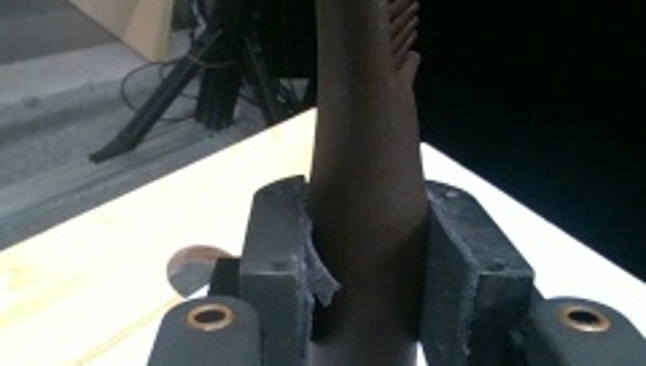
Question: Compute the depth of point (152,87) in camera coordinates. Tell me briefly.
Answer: 182.0 cm from the camera.

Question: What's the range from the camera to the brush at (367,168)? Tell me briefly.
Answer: Somewhere near 8.9 cm.

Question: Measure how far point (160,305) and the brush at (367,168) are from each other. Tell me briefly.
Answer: Approximately 27.6 cm.

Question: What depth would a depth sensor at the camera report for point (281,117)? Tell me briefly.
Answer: Close to 157.5 cm.

